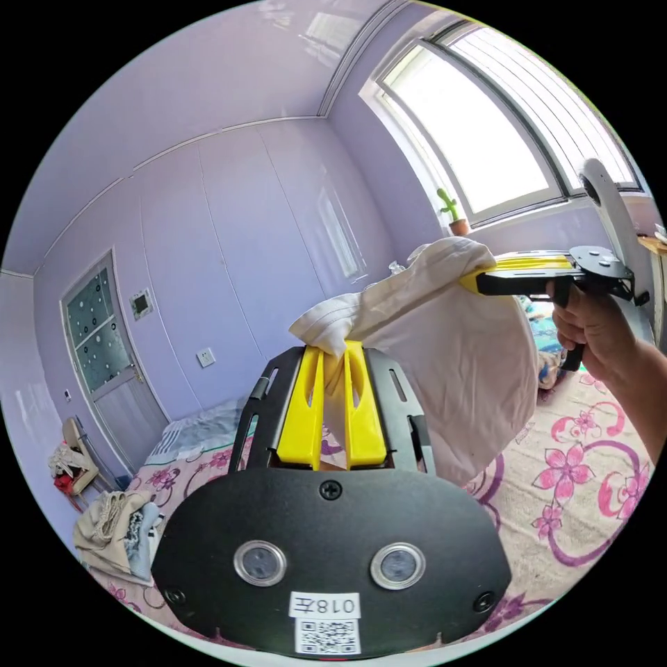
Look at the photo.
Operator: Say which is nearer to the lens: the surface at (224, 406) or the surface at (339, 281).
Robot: The nearer one is the surface at (224, 406).
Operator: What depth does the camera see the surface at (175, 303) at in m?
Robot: Somewhere near 1.20 meters.
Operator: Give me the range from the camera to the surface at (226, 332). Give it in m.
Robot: Its depth is about 1.35 meters.
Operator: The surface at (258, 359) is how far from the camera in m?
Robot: The camera is 1.45 meters from the surface at (258, 359).
